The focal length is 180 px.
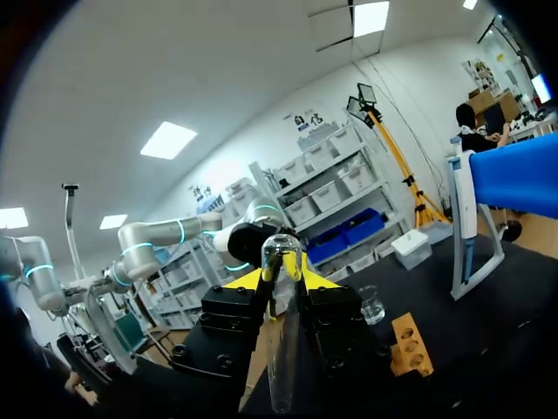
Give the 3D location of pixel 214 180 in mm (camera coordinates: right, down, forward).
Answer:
(-1092, -380, 2771)

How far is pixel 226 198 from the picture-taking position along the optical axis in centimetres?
271.3

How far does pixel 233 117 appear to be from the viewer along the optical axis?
2.29 m

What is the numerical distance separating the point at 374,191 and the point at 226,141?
2279 millimetres

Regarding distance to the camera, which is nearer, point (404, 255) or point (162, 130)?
point (404, 255)

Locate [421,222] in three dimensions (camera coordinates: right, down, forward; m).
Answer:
(1.352, 0.176, 1.416)

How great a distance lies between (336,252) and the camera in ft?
5.75

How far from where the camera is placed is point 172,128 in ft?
5.77

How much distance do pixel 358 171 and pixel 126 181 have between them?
3.14 m

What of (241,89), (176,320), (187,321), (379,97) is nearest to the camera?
(241,89)

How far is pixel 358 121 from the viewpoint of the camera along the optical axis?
2.10 m

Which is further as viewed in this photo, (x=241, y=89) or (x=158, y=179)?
(x=158, y=179)

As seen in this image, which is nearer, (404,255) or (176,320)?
(404,255)

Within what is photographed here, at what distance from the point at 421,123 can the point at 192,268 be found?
12.790 ft

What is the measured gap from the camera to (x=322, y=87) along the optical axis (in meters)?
2.23

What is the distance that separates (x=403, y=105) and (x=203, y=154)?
3.16 m

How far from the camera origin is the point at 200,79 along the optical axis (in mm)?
1398

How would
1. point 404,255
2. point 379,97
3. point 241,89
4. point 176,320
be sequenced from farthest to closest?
1. point 176,320
2. point 379,97
3. point 241,89
4. point 404,255

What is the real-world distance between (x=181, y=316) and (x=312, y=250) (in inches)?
116.44

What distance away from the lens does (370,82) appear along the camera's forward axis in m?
2.02

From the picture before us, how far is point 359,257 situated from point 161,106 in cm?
278.4

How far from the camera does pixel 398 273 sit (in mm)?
465

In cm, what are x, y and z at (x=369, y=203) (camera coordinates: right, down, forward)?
(110.5, -0.4, 217.7)
